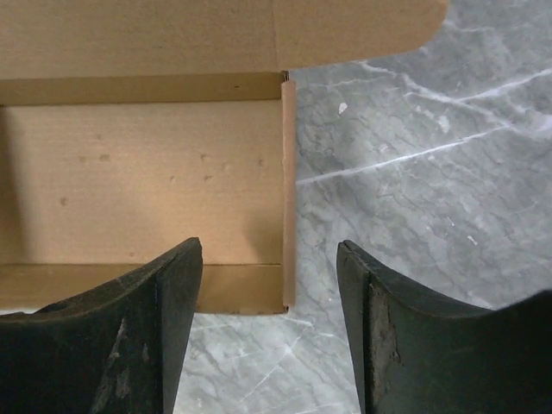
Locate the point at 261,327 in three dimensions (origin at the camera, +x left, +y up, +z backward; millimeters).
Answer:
(12, -72, -200)

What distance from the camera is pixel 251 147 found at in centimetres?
17.9

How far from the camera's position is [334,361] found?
0.667 ft

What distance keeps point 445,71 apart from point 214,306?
16.4 cm

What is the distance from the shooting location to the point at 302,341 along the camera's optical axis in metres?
0.201

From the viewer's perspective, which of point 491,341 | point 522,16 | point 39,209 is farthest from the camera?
point 39,209

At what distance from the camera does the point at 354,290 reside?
10.9 cm

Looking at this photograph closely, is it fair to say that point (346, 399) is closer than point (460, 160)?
No

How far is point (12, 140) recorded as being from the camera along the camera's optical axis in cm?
18.2

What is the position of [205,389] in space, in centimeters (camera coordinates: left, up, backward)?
(4.7, -11.4, -20.8)

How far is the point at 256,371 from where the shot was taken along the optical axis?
0.205 metres

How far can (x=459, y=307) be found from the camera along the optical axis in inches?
2.87

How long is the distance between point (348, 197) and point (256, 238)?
0.055 m

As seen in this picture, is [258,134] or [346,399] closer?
[258,134]

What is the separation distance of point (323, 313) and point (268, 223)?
0.063 m

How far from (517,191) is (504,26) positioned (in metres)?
0.086

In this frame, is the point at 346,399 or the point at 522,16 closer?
the point at 522,16

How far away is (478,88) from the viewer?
6.87 inches

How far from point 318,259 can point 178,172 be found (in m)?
0.091

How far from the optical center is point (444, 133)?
179mm

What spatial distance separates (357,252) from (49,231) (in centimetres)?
17.2

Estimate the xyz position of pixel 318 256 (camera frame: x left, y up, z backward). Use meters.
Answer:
(-0.020, -0.029, -0.192)

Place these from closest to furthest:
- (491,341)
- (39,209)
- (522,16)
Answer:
(491,341), (522,16), (39,209)
